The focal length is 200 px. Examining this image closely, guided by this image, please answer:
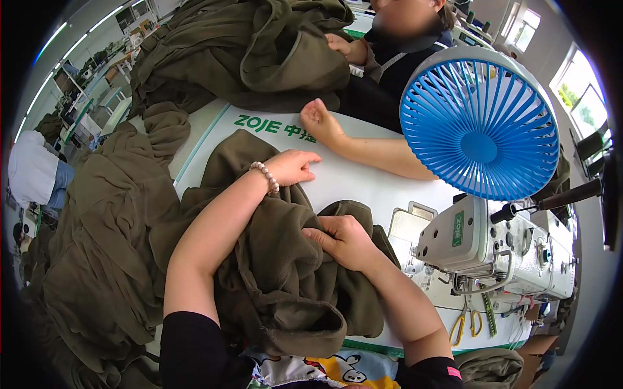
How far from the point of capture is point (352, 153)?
15.99 inches

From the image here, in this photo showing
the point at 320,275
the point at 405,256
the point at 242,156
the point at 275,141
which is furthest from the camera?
the point at 275,141

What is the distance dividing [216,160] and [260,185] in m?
0.139

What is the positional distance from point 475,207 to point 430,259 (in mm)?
107

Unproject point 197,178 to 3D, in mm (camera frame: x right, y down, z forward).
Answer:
(-278, -50, 428)

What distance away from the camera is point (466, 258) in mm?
163

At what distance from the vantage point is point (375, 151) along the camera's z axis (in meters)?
0.391

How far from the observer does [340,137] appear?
39.0 cm

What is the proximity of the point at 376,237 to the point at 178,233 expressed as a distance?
0.349 metres

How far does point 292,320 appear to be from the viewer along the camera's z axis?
0.614 ft

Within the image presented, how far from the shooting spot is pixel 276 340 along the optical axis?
0.183 meters

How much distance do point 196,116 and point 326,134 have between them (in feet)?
1.305

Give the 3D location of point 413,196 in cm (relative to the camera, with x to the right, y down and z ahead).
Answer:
(22.4, -0.5, 40.4)

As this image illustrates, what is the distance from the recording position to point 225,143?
0.380 metres

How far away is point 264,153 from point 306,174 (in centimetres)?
11.2

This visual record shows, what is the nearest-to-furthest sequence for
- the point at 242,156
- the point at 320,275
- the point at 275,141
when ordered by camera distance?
the point at 320,275
the point at 242,156
the point at 275,141

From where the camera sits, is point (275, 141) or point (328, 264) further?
point (275, 141)

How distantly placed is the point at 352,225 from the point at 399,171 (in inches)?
8.53

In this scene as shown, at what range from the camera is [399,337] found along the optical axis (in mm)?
274

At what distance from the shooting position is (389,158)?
0.396 meters

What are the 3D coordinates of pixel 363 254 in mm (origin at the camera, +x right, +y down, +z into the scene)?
(70, 75, 262)

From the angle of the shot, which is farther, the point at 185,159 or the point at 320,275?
the point at 185,159
